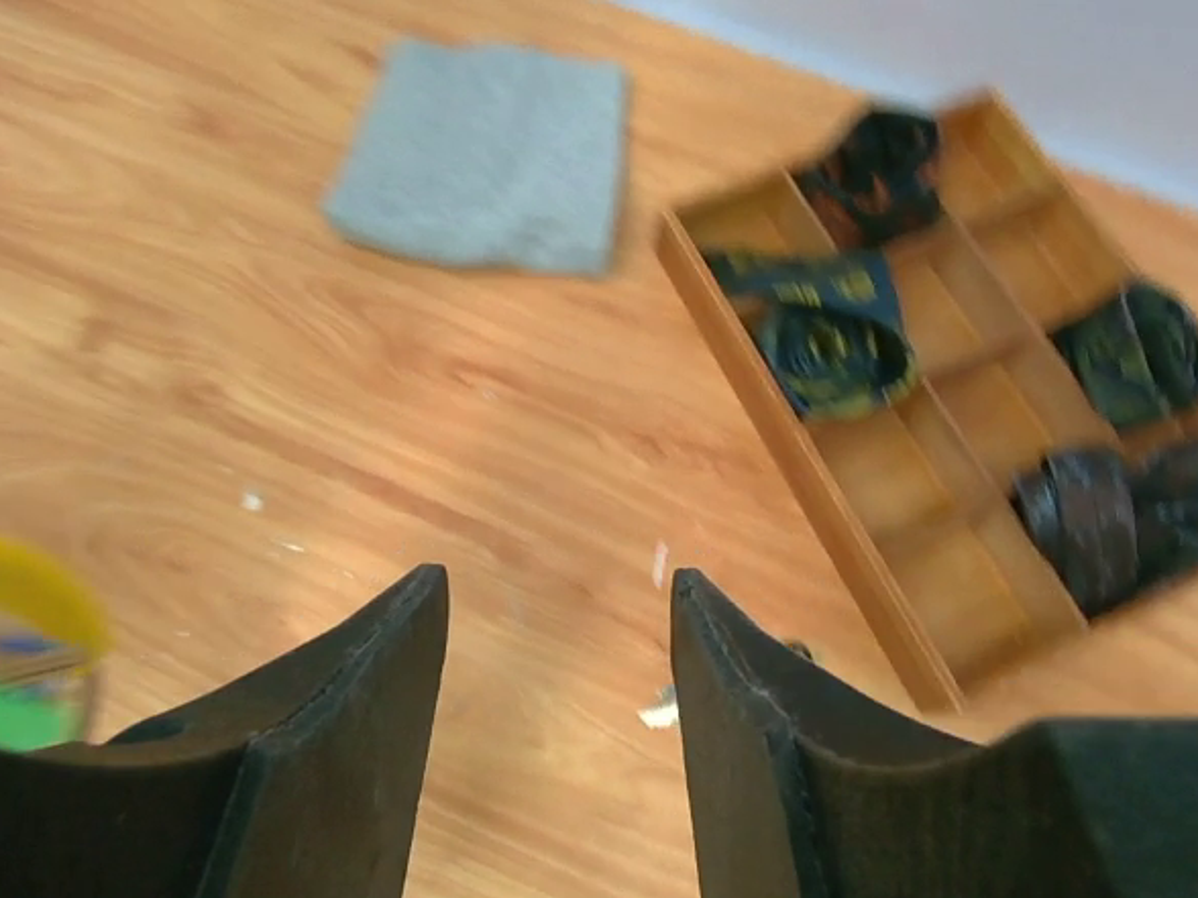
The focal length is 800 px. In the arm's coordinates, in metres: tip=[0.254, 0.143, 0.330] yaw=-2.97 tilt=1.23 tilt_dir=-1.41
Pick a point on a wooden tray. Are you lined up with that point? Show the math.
Wooden tray: pixel (801, 469)
Where the gripper would land if it went straight down: (560, 718)
Gap right in the image ~ 0.140 m
Gap up in the image ~ 0.141 m
Image right, in the arm's axes = (cos(yaw), sin(yaw)) = (cos(-2.97), sin(-2.97)) = (-0.985, -0.171)
Image up, in the arm's axes = (-sin(yaw), cos(yaw)) = (0.171, -0.985)
Move = gap right * image right + gap up * image up = 0.140 * (-0.985, -0.171) + 0.141 * (0.171, -0.985) = (-0.114, -0.163) m
New position = tip + move = (0.254, 0.143) + (-0.114, -0.163) = (0.140, -0.020) m
Length of the move = sqrt((-0.114)**2 + (-0.163)**2) = 0.199 m
Lined up (within 0.02 m)? 0.199 >= 0.02, so no
